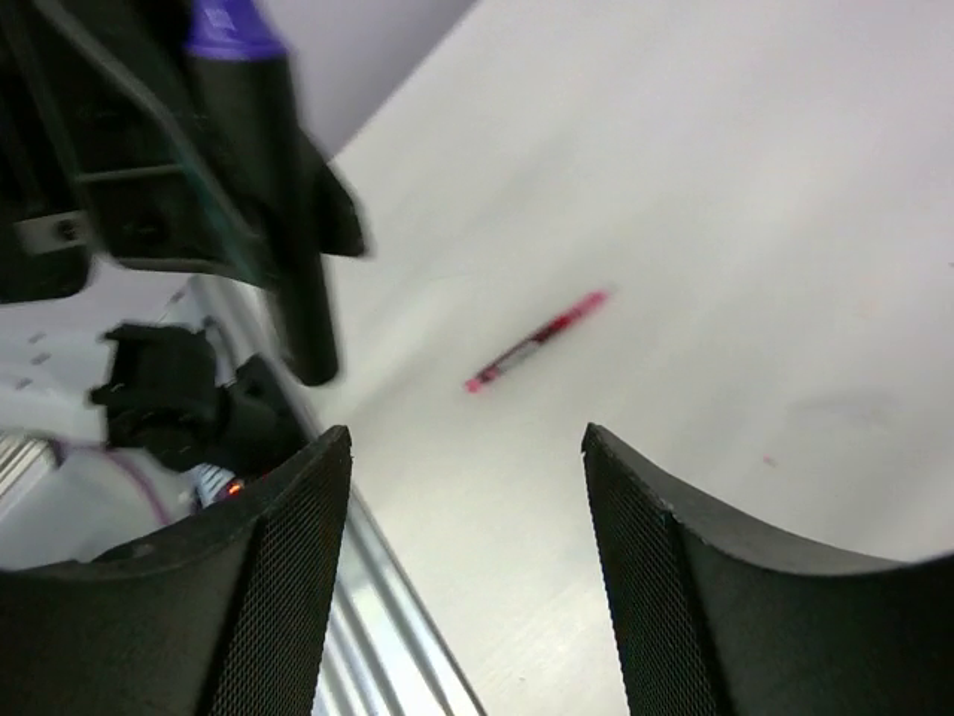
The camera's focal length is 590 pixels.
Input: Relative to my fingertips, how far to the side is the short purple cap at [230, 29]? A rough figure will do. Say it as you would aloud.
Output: Left four centimetres
